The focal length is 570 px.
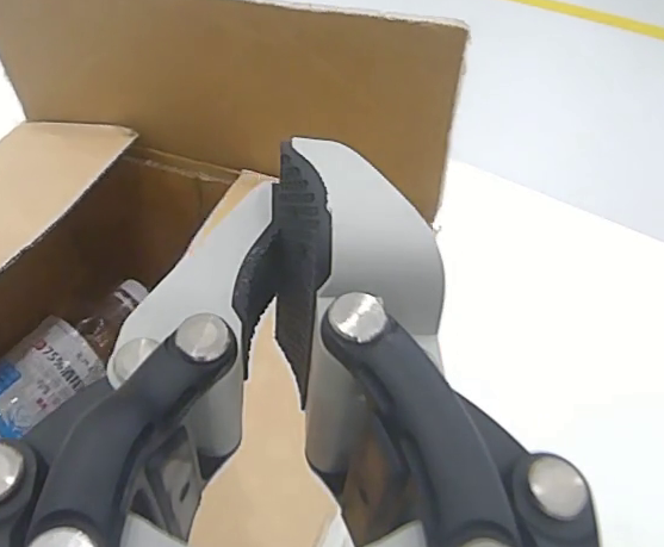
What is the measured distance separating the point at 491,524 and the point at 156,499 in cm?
4.3

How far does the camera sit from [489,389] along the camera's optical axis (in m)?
0.451

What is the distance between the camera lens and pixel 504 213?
1.844ft

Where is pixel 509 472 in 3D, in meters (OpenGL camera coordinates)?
(0.022, -0.025, -0.077)

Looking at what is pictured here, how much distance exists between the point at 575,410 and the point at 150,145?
36.1 cm

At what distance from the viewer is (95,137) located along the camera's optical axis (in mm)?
376

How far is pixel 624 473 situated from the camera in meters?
0.413

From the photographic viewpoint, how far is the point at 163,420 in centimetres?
7.7

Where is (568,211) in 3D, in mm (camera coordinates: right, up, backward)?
(224, 57, -562)

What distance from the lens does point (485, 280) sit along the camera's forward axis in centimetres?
51.2

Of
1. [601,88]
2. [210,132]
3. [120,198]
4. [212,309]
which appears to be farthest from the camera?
[601,88]

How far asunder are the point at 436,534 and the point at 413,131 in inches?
9.06

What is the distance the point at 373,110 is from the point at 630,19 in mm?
2272

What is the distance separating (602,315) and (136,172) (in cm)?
39.0

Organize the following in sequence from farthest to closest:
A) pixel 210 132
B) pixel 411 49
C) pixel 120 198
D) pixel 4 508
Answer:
pixel 120 198
pixel 210 132
pixel 411 49
pixel 4 508

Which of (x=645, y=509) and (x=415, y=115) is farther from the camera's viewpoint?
(x=645, y=509)

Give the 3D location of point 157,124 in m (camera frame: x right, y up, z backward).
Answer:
(-0.118, 0.096, -0.361)

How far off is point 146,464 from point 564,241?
522 mm

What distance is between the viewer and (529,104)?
1.730 meters

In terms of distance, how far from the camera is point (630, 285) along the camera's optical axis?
1.671ft

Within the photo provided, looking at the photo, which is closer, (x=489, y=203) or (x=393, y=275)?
(x=393, y=275)

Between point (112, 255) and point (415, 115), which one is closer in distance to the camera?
point (415, 115)

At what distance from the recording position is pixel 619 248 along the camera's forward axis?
1.748ft
